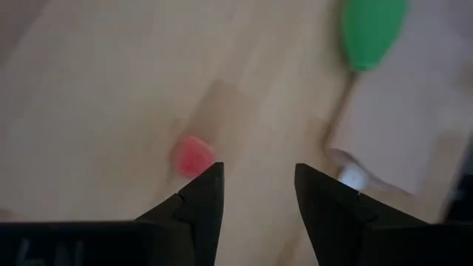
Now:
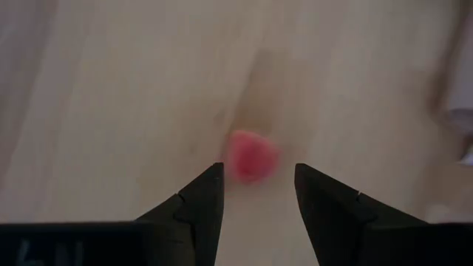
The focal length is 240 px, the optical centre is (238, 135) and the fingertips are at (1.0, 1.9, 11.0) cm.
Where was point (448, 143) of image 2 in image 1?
[328, 170]
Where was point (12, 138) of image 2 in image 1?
out of view
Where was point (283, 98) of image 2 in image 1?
[227, 118]
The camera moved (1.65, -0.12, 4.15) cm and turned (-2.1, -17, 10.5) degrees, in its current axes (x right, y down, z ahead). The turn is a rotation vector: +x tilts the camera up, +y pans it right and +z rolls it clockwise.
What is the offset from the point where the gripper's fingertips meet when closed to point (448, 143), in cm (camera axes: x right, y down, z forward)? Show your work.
In image 1: (328, 170)
Lens distortion: small, but the shift is too small to rely on once the turn is undone
Estimated depth ≈ 15.7 cm
Right of the camera ≈ 14.0 cm
Down from the camera ≈ 0.5 cm
Offset = (right, down, depth) − fingertips = (14.0, 0.5, 15.7) − (1.0, 1.9, 11.0) = (13.0, -1.4, 4.7) cm
Would closing now pinch that exact spot? no
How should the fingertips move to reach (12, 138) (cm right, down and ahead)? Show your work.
In image 1: out of view, so can't triangulate
Estimated depth ≈ 13.1 cm
Right of the camera ≈ -12.5 cm
Down from the camera ≈ 0.2 cm
Offset = (right, down, depth) − fingertips = (-12.5, 0.2, 13.1) − (1.0, 1.9, 11.0) = (-13.5, -1.7, 2.1) cm
Would closing now pinch that exact spot? no
